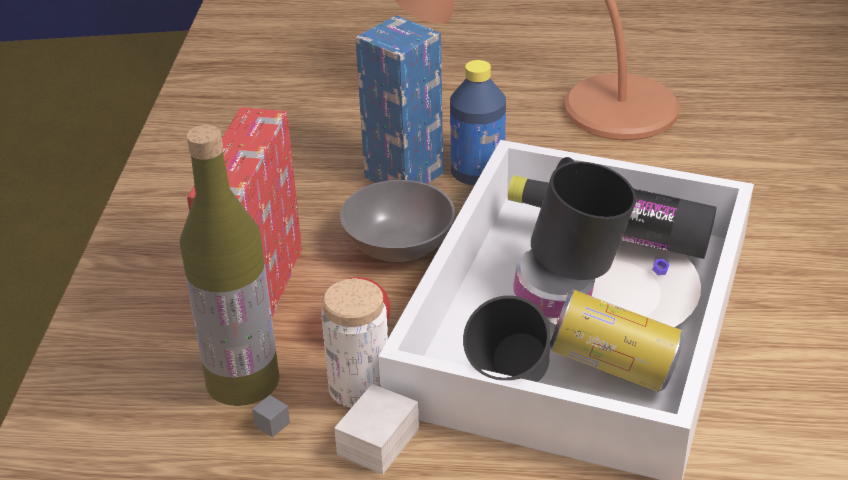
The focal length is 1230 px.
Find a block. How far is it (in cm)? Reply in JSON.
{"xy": [377, 428], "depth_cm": 116.7}
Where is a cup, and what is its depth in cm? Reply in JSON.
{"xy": [508, 339], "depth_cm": 125.0}
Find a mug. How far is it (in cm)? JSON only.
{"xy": [576, 232], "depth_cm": 126.2}
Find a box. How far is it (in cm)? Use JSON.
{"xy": [400, 101], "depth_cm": 144.0}
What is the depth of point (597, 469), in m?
1.169
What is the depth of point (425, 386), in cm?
119.3
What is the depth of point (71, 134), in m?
3.369
